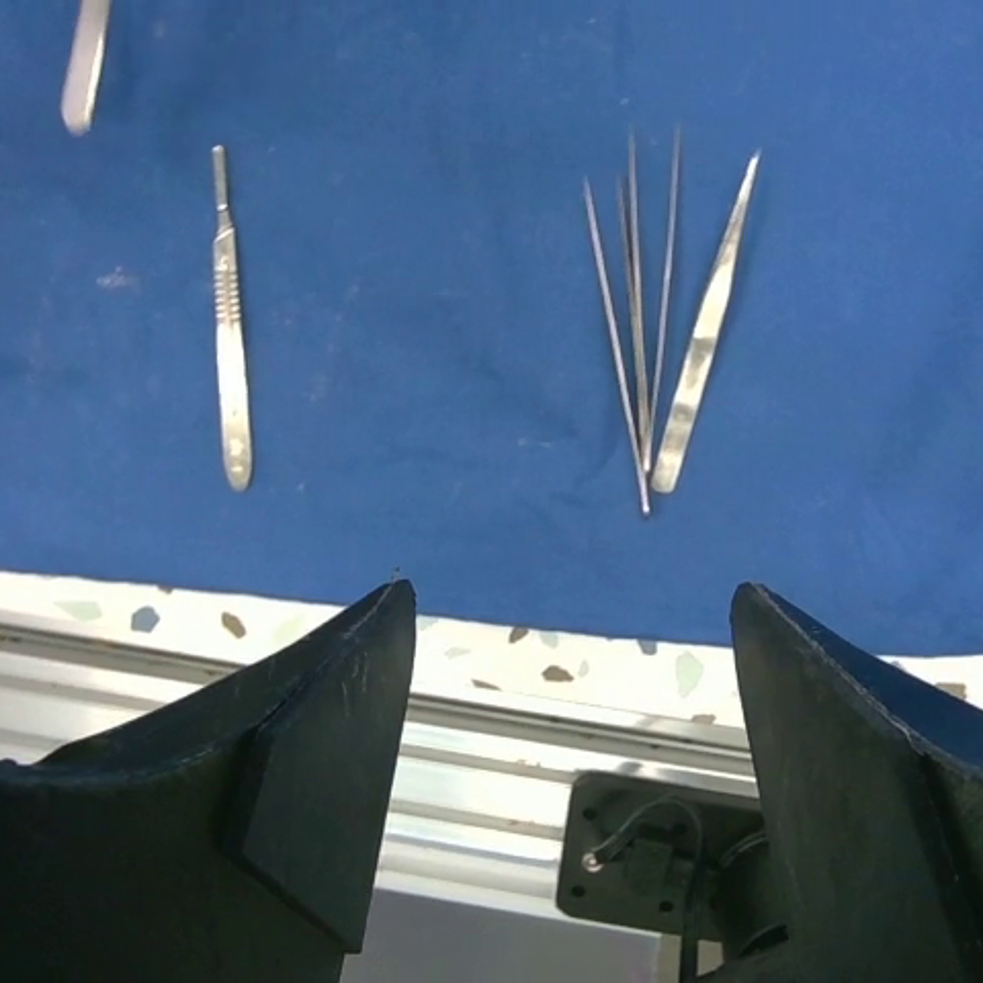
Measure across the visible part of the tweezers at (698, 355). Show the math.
Actual span ~ 13.3 cm
Edge pixels: (660, 492), (757, 153)
Apparent span = sqrt((757 - 660)**2 + (492 - 153)**2) = 353 px
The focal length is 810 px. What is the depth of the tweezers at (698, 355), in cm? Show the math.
Distance = focal length * actual span / apparent span = 810 * 13.3 / 353 = 30.5 cm
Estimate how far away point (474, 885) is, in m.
0.38
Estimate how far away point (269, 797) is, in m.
0.08
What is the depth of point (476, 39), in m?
0.30
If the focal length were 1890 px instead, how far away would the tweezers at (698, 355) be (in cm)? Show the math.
Distance = focal length * actual span / apparent span = 1890 * 13.3 / 353 = 71.2 cm
